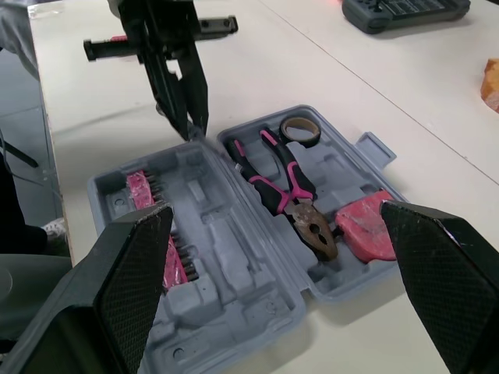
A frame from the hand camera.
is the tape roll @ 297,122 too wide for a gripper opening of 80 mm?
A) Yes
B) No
B
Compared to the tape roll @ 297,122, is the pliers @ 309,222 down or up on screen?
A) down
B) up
A
